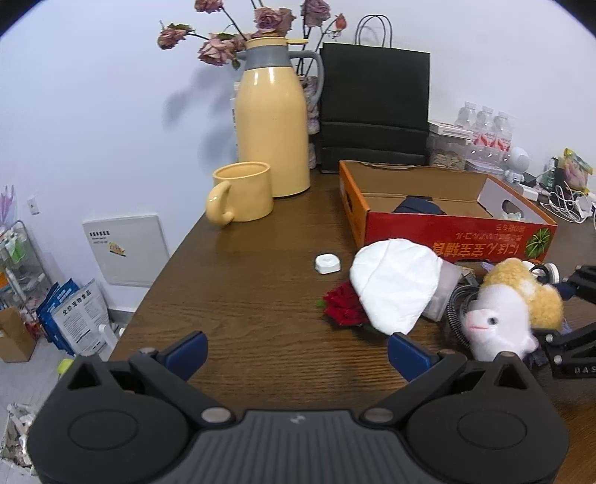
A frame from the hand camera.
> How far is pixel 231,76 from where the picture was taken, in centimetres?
Approx. 59.0 cm.
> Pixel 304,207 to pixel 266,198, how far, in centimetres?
Approx. 7.3 cm.
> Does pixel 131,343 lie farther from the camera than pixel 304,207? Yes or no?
No.
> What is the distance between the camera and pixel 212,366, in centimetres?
Approx. 21.9 cm.
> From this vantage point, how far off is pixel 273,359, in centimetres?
Approx. 22.5 cm.
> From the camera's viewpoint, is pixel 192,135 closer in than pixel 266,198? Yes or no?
No.
